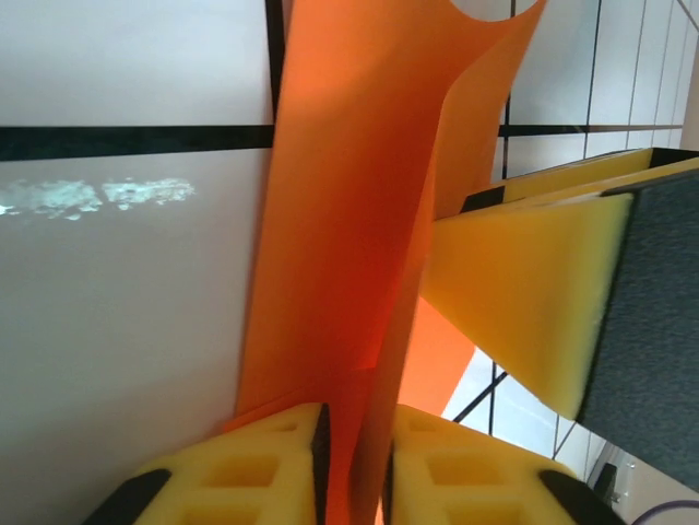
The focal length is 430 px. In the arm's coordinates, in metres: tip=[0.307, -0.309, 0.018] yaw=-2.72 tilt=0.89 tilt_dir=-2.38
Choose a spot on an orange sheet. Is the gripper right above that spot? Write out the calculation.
Orange sheet: at (397, 84)
Going straight down, the gripper lands at: (353, 422)
Offset right in the image ≈ 0.021 m
Offset up in the image ≈ 0.074 m
Image right, in the arm's axes = (cos(yaw), sin(yaw)) = (cos(-2.72), sin(-2.72)) = (-0.912, -0.409)
Image up, in the arm's axes = (-sin(yaw), cos(yaw)) = (0.409, -0.912)
Move = offset right × image right + offset up × image up = 0.021 × (-0.912, -0.409) + 0.074 × (0.409, -0.912) = (0.011, -0.076) m
New position = tip + move = (0.307, -0.309) + (0.011, -0.076) = (0.318, -0.385) m
Length of the move = √(0.011² + (-0.076)²) = 0.077 m
Lined up (within 0.02 m)? 0.077 ≥ 0.02, so no
